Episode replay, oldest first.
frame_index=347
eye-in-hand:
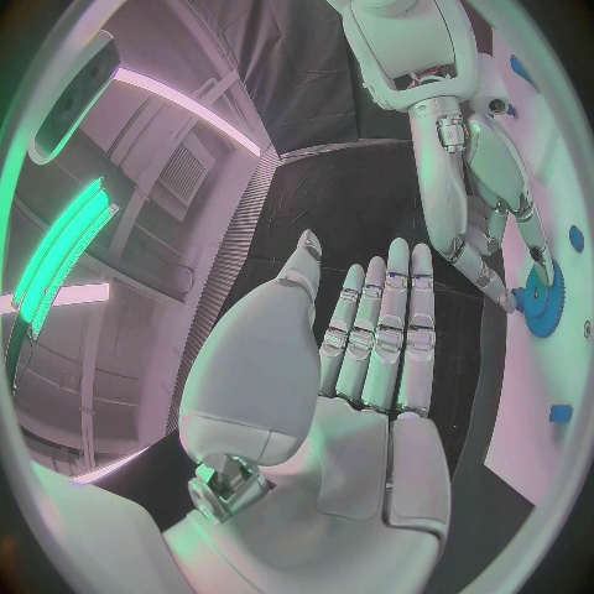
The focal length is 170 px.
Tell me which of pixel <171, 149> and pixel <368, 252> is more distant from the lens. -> Pixel <171, 149>.
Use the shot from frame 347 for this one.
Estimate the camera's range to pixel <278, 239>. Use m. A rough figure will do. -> 1.1 m.
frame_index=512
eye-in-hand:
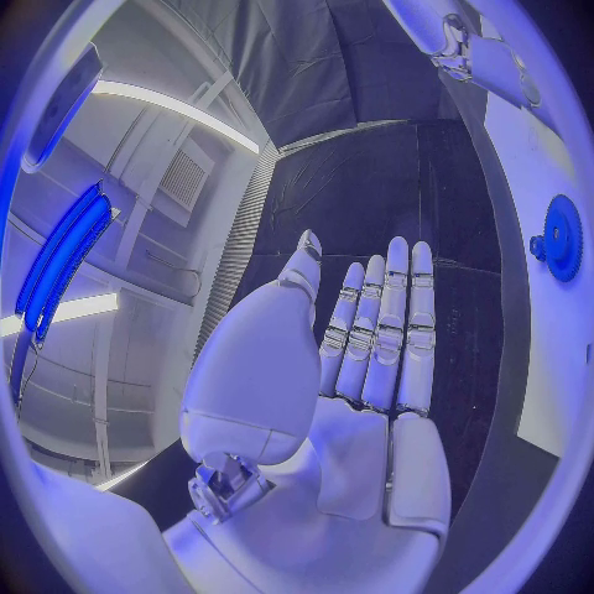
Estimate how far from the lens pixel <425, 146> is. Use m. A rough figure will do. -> 0.6 m.
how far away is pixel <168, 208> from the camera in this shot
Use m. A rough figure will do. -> 1.6 m.
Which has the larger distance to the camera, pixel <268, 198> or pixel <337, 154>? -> Pixel <268, 198>.
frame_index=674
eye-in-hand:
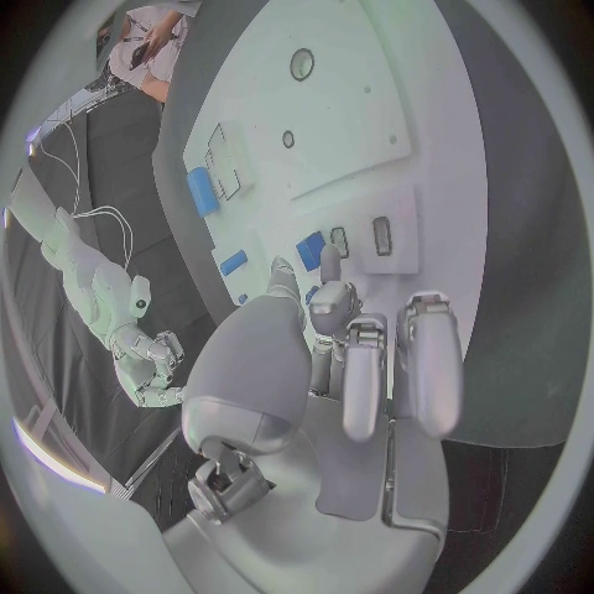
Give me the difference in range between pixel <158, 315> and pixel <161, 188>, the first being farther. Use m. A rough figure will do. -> 0.4 m.
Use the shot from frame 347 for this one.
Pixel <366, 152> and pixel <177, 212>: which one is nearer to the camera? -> Pixel <366, 152>.
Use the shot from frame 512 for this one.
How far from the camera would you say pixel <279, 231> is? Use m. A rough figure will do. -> 1.1 m.
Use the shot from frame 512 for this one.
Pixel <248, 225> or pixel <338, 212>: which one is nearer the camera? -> Pixel <338, 212>.
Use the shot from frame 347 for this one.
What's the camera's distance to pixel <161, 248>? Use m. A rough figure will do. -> 1.6 m.
